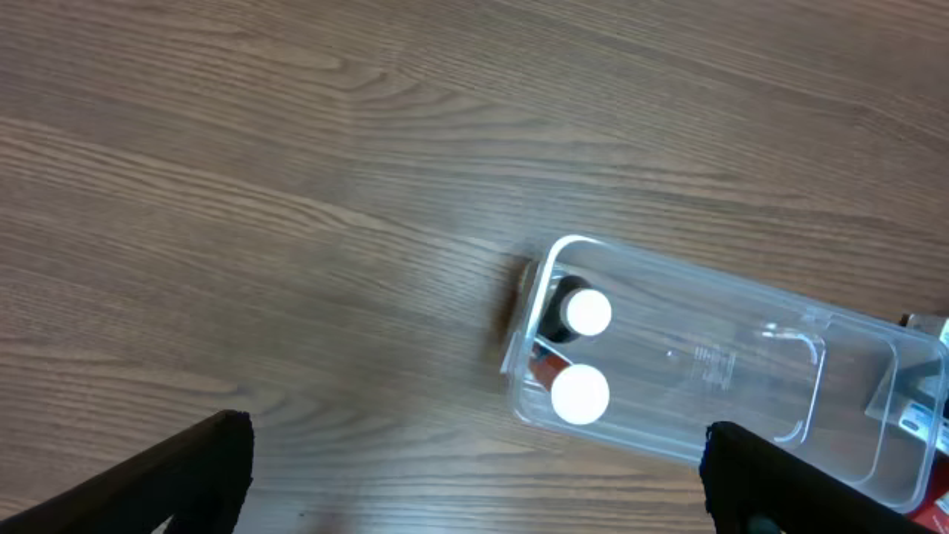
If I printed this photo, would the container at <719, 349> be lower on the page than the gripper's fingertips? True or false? False.
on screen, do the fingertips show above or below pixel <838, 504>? Above.
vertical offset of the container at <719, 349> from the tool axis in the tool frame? Down by 18.8 centimeters.
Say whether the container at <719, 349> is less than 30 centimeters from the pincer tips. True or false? False.
